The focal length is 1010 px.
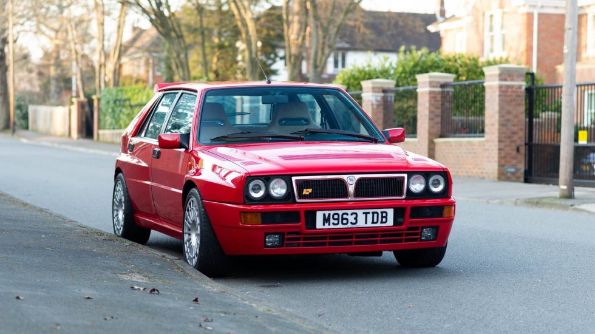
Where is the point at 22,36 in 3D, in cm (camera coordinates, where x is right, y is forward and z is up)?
(-1801, 6594, 856)

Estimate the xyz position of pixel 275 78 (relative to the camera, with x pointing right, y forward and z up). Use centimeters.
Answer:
(-154, 7200, 635)

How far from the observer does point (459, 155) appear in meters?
24.0

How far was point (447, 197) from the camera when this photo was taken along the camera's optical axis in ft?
26.0

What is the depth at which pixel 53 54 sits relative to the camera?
245ft

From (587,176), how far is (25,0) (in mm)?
44048

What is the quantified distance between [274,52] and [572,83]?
1847 inches

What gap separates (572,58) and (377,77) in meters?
14.7

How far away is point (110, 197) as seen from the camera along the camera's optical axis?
657 inches

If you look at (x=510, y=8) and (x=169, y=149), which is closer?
(x=169, y=149)

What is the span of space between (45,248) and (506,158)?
15371 mm

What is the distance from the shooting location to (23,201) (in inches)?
551

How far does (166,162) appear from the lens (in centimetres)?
891

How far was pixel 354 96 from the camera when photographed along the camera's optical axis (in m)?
29.7

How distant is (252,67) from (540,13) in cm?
1446

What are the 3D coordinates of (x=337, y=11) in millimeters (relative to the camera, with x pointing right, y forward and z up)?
(2025, 50562, 7812)

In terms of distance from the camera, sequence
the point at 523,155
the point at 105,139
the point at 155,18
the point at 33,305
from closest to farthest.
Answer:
the point at 33,305 < the point at 523,155 < the point at 155,18 < the point at 105,139

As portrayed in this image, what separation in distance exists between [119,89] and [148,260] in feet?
133

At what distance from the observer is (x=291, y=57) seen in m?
33.7

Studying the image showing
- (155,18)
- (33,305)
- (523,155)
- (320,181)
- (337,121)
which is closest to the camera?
(33,305)

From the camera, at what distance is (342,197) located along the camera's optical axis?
753 cm

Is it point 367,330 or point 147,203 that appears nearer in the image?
point 367,330

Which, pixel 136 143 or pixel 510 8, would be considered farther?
pixel 510 8
